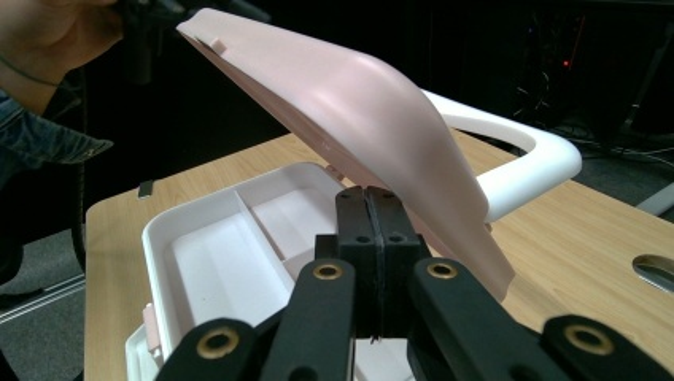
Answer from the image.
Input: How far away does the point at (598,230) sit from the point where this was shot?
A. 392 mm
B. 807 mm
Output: A. 392 mm
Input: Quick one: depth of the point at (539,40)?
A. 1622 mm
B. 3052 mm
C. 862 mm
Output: A. 1622 mm
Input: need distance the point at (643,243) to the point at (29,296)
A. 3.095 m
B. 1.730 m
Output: B. 1.730 m
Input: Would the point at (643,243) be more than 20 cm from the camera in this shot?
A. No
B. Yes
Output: B. Yes
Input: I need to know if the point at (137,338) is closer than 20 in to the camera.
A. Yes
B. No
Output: A. Yes
